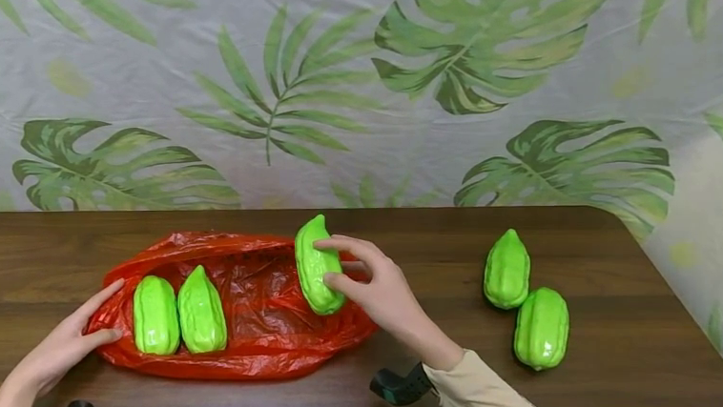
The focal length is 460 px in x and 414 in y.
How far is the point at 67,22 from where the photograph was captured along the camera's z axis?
1.350 feet

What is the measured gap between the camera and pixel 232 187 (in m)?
0.63

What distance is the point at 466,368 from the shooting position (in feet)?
1.32

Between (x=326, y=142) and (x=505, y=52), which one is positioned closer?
(x=505, y=52)

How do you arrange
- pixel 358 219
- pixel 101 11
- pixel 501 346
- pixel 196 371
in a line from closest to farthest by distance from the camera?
pixel 101 11, pixel 196 371, pixel 501 346, pixel 358 219

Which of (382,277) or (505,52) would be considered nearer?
(382,277)

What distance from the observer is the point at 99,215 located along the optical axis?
2.094 ft

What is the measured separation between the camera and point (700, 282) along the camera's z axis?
2.218ft

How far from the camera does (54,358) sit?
0.40 m

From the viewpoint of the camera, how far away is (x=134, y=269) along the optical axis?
1.714ft

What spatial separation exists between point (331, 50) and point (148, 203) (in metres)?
0.37

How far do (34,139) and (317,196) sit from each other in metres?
0.39

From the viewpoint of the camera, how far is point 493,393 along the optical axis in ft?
1.28

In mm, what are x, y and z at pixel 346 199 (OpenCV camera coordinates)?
(-24, -7, 696)

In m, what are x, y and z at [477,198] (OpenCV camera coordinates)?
(0.170, -0.007, 0.733)

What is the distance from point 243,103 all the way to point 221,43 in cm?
8.2

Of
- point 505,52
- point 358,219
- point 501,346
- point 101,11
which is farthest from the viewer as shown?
point 358,219

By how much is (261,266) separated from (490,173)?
1.160 feet

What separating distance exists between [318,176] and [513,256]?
27.8 cm

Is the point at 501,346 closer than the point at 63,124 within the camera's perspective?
No

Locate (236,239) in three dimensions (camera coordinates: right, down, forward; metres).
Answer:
(-0.159, 0.051, 0.570)

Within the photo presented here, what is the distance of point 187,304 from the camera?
19.91 inches

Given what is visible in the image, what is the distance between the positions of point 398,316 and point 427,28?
30.9 cm
